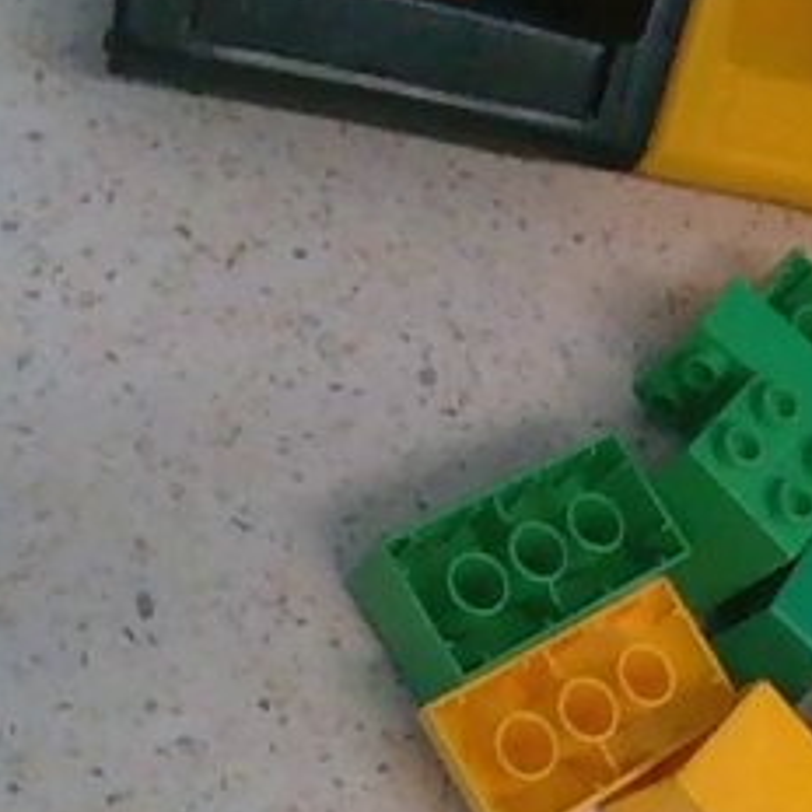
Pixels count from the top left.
**Question:** The green brick at (460,593) doesn't move. Which direction in the frame, up or down, does the black container at (551,61) have to travel to reach it?
**Answer:** Down.

**Question:** Robot gripper fingers open to 1.4 cm: is the green brick at (460,593) narrow enough to fit between them? Write 1 for yes and 0 for no.
**Answer:** 0

**Question:** Determine whether the black container at (551,61) must move left or right to become horizontally centred in the image.
**Answer:** Left.

